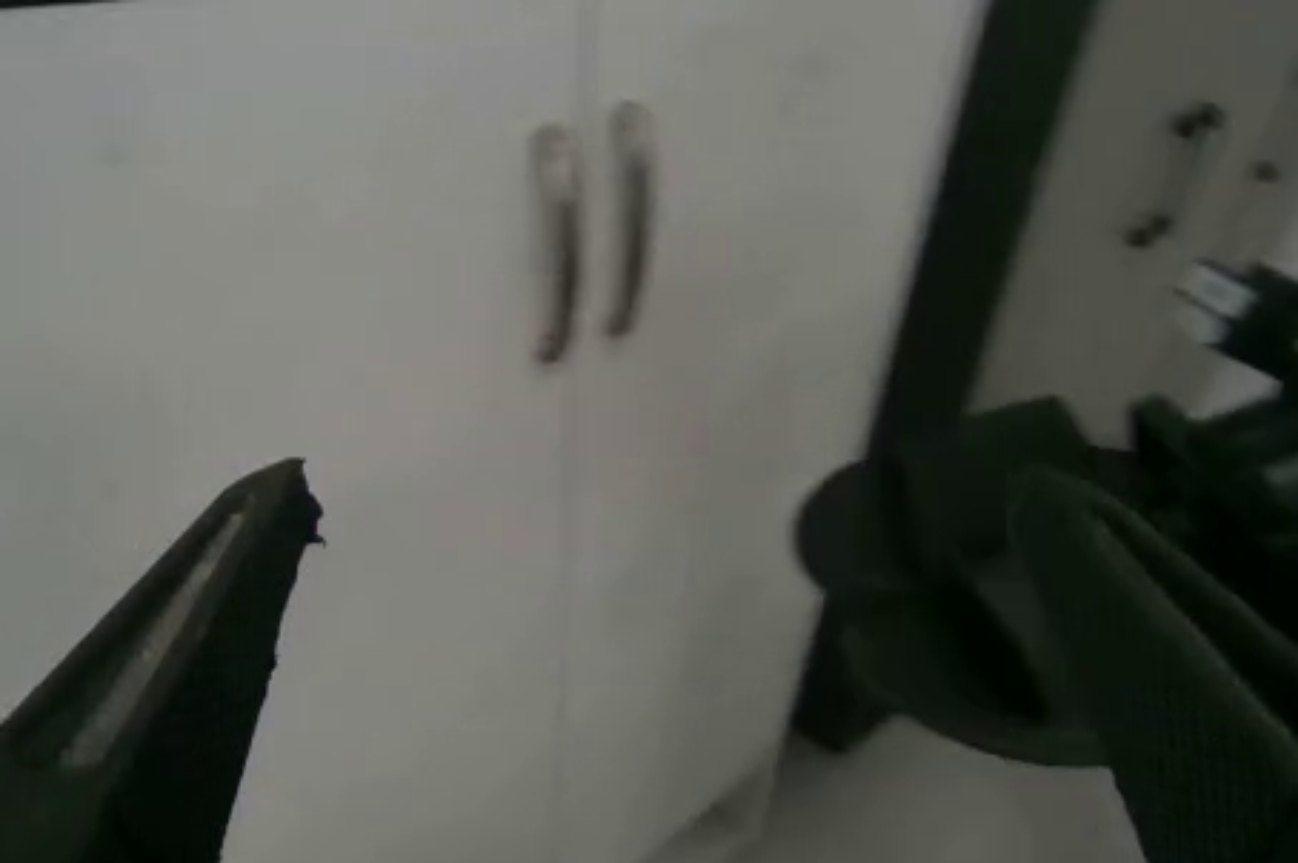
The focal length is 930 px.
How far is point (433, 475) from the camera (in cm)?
28.7
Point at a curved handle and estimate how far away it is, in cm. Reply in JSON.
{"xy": [636, 141], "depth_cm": 27.8}
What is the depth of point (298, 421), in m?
0.24
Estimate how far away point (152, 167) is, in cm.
19.0
